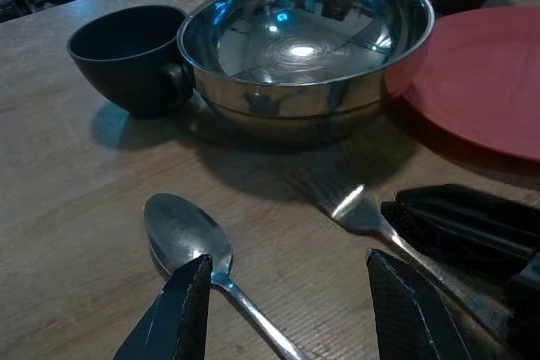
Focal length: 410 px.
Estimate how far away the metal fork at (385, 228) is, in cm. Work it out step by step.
True span ≈ 16.3 cm
Opposite edges: (302, 155), (506, 335)
Apparent span = √((506 − 302)² + (335 − 155)²) = 272 px
Depth = focal length × true span ÷ apparent span = 410 × 16.3 ÷ 272 = 24.6 cm
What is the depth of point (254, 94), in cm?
23.9
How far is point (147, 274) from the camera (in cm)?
23.4
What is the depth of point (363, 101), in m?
0.242
